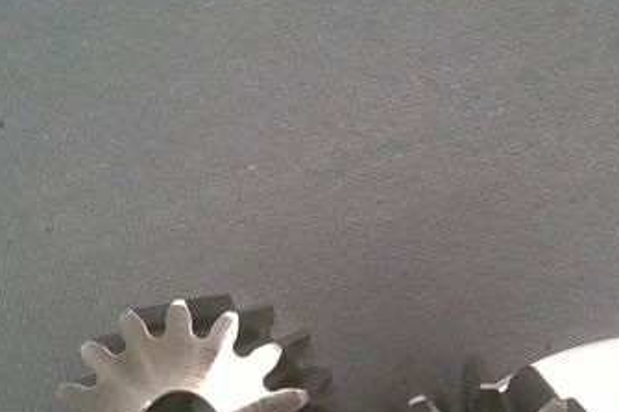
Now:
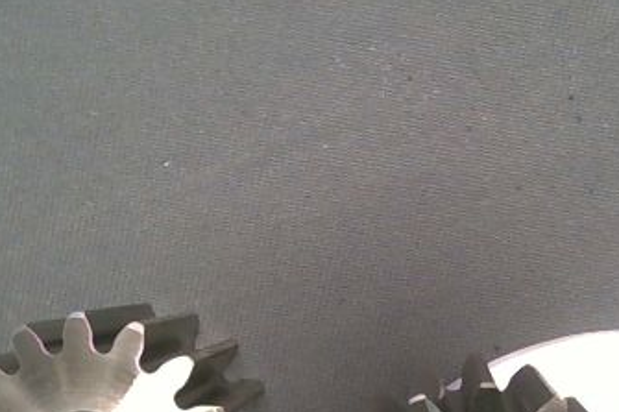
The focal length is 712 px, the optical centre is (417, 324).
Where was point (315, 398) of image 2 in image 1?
[377, 386]
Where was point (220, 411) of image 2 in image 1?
[304, 393]
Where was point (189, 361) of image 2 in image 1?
[277, 347]
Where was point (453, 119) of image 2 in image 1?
[516, 135]
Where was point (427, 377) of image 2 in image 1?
[483, 372]
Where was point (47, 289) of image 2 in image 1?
[136, 277]
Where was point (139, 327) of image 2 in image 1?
[234, 316]
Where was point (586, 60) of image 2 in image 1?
out of view
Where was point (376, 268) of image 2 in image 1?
[439, 270]
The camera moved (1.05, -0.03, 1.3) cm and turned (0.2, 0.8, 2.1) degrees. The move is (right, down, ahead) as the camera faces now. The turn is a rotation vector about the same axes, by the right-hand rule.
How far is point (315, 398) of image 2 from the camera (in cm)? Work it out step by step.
Same point in image 1: (377, 386)
Lens distortion: small
With the camera's turn undone = (377, 386) rotated by (-0.2, -0.8, -2.1) degrees = (369, 390)
Disparity in x = 369 − 315 = 54 px
Pixels from centre = 369 − 417 = -48 px
Depth = (focal length × move right − pixels from centre × move ahead) ÷ disparity = (712 × 1.05 − (-48) × 1.3) ÷ 54 = (747.6 − (-62.4)) ÷ 54 = 810 ÷ 54 = 15.0 cm
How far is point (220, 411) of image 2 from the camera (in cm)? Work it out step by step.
Same point in image 1: (304, 393)
Lens distortion: small
With the camera's turn undone = (304, 393) rotated by (-0.2, -0.8, -2.1) degrees = (296, 400)
Disparity in x = 296 − 220 = 76 px
Pixels from centre = 296 − 417 = -121 px
Depth = (focal length × move right − pixels from centre × move ahead) ÷ disparity = (712 × 1.05 − (-121) × 1.3) ÷ 76 = (747.6 − (-157.3)) ÷ 76 = 904.9 ÷ 76 = 11.9 cm
